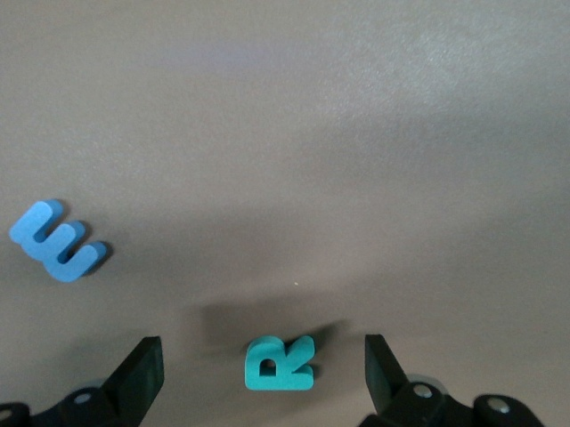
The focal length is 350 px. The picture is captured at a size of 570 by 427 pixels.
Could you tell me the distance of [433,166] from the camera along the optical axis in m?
0.162

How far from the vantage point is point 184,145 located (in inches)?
6.23

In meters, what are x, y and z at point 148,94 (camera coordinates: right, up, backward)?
(-0.063, 0.054, -0.155)

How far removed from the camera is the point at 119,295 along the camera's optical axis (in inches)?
6.64

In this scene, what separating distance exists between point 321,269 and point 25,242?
137 mm

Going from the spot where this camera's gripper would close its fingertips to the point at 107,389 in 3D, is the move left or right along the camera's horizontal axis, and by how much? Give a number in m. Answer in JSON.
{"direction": "left", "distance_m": 0.048}

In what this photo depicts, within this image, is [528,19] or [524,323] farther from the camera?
[524,323]

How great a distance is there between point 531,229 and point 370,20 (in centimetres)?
12.6

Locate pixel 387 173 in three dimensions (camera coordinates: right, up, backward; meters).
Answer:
(0.047, 0.019, -0.162)

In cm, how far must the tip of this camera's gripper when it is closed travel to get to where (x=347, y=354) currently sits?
4.5

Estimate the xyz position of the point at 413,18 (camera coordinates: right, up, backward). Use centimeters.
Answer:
(5.6, 8.8, -15.2)

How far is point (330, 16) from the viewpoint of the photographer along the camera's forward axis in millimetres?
151

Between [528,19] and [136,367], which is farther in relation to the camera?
[528,19]

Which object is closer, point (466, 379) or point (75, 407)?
point (75, 407)

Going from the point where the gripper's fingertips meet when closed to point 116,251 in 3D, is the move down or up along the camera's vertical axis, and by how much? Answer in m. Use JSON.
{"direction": "up", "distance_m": 0.042}

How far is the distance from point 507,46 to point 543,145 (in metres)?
0.049

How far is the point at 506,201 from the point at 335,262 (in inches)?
3.45

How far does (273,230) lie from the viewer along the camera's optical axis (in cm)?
16.5

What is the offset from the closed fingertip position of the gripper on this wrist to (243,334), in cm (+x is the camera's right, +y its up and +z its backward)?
(-1.1, -0.1, -0.9)

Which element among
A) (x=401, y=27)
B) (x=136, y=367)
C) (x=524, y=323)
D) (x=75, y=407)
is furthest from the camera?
(x=524, y=323)

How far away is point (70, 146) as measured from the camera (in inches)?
6.20

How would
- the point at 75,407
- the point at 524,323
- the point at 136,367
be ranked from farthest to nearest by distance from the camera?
the point at 524,323, the point at 136,367, the point at 75,407

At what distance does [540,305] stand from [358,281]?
9.4cm

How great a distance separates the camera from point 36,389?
17.5 cm

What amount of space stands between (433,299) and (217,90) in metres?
0.145

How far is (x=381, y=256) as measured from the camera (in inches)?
6.61

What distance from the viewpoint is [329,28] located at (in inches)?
5.98
